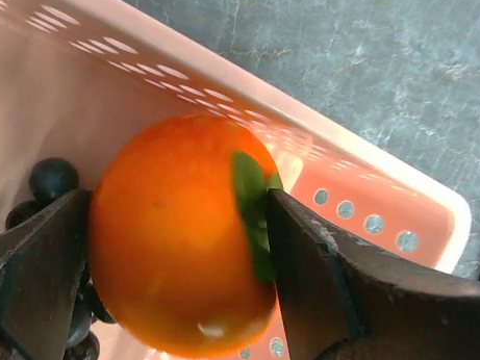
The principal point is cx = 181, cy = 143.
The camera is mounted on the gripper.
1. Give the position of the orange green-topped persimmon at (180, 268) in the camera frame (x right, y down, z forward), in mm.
0, 35, 113
